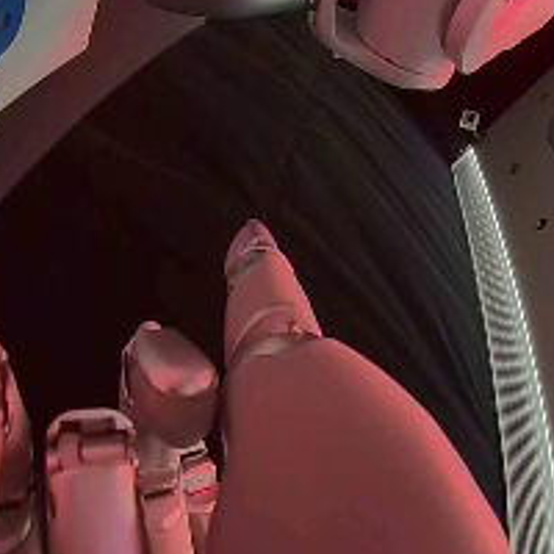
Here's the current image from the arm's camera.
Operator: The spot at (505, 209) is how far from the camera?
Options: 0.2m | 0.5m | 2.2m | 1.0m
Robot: 2.2m
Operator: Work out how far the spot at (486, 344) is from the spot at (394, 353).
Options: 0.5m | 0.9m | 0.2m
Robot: 0.9m
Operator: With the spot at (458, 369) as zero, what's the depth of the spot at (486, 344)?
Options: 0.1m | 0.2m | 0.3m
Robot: 0.3m
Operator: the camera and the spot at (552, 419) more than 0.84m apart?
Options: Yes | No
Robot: Yes
